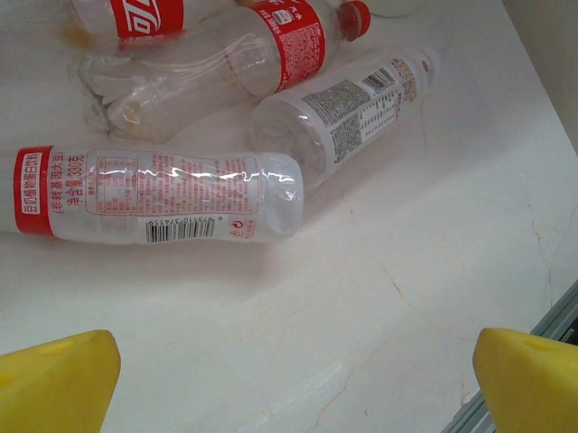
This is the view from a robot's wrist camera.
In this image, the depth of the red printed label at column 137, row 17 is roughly 8.0 in.
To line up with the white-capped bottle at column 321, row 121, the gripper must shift right.
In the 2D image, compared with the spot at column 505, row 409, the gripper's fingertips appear higher.
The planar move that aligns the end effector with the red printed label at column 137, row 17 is 3.6 in to the left and 3.4 in up.
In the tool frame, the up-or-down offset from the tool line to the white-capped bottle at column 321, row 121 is 1.2 in up.
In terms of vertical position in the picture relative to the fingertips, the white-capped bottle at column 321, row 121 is further up.
